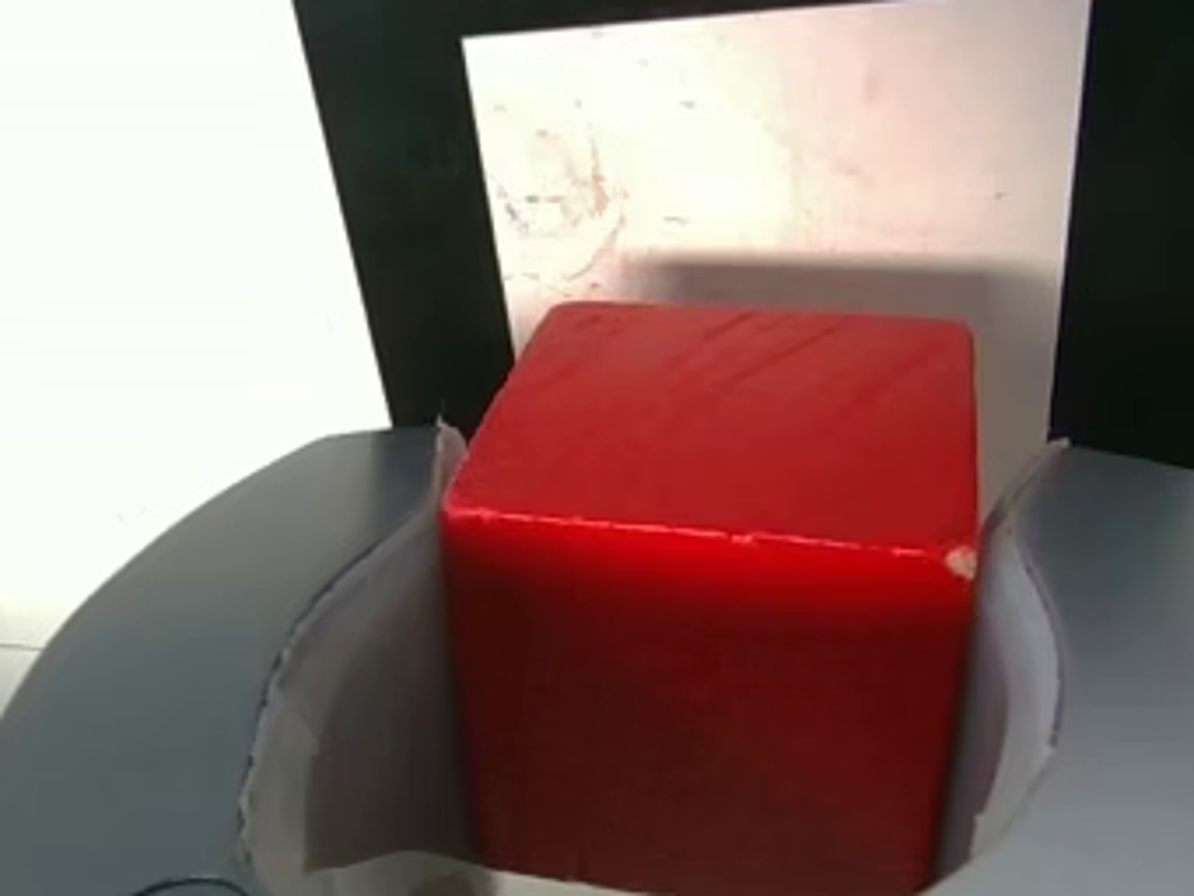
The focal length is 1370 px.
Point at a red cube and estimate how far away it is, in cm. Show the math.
Pixel: (709, 512)
Edge pixels: (451, 592), (965, 627)
Span in the image = √((965 − 451)² + (627 − 592)²) = 515 px
True span ≈ 4.0 cm
Distance from the camera = focal length × true span / span in the image = 1370 × 4.0 / 515 = 10.6 cm
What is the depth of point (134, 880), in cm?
7.9
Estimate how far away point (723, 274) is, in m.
0.154
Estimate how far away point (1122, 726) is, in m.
0.078
